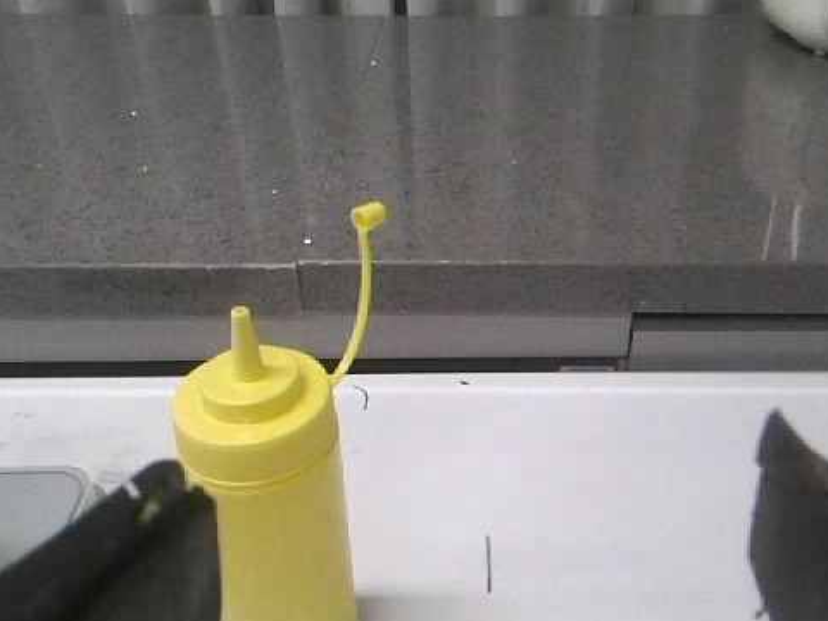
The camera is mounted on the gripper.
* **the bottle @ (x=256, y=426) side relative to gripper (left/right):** Left
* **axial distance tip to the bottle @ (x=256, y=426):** 176 mm
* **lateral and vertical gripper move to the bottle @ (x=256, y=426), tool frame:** Left 80 mm / down 89 mm
